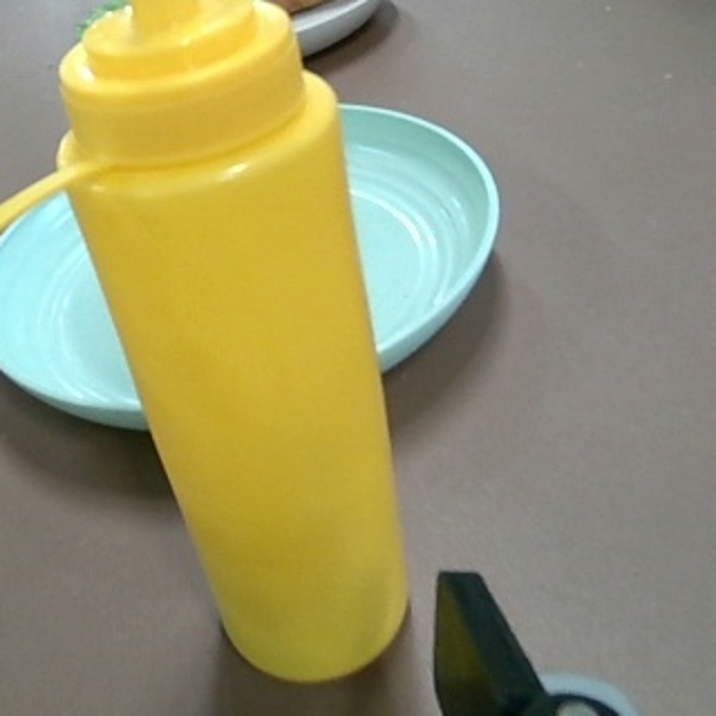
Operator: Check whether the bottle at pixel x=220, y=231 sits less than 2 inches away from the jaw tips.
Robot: no
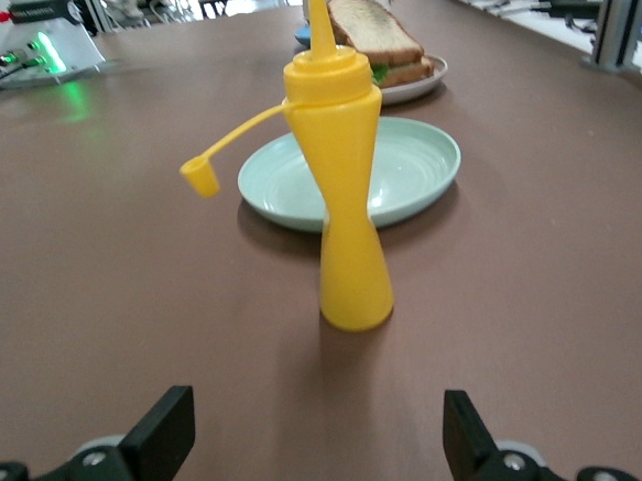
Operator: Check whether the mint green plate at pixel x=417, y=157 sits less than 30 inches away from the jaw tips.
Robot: yes
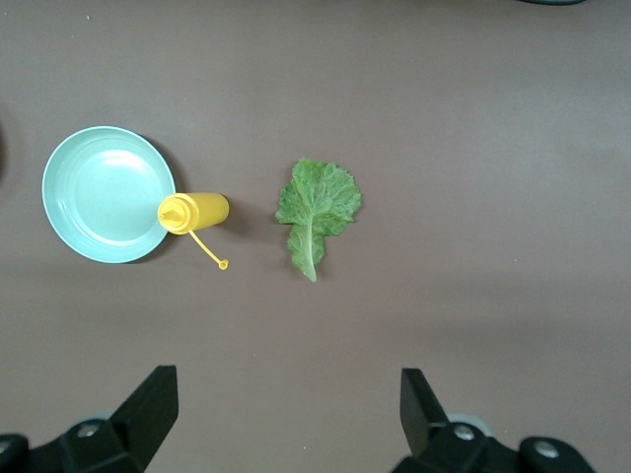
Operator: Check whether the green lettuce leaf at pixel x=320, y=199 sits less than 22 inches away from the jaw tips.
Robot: yes
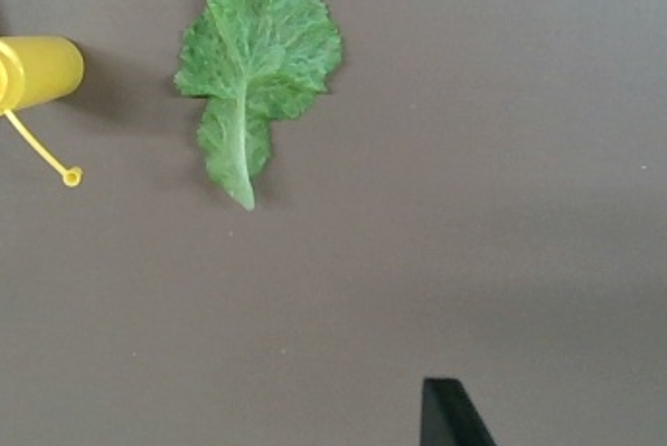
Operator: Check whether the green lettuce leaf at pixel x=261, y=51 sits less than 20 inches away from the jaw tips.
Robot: yes
